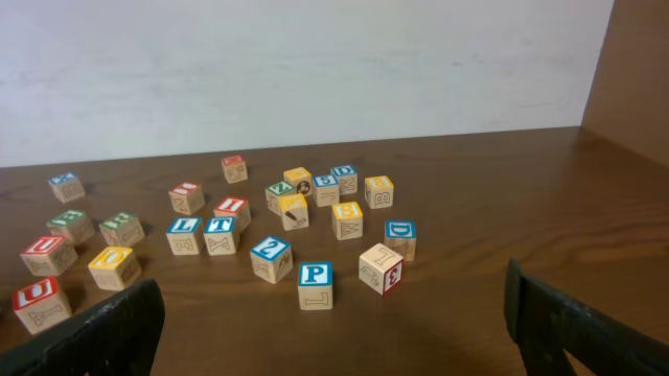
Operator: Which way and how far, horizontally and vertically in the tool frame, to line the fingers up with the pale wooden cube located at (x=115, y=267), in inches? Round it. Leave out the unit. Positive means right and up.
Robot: [-8, -5]
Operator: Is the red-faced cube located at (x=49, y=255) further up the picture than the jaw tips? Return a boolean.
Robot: True
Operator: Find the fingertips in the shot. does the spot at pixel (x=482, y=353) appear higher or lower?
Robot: Lower
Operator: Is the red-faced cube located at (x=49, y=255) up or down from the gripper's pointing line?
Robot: down
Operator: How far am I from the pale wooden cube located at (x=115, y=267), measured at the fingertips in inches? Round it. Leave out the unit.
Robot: 12
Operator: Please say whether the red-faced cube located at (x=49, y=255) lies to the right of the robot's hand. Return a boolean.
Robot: False
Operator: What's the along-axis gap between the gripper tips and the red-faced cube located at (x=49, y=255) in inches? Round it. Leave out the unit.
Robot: 8
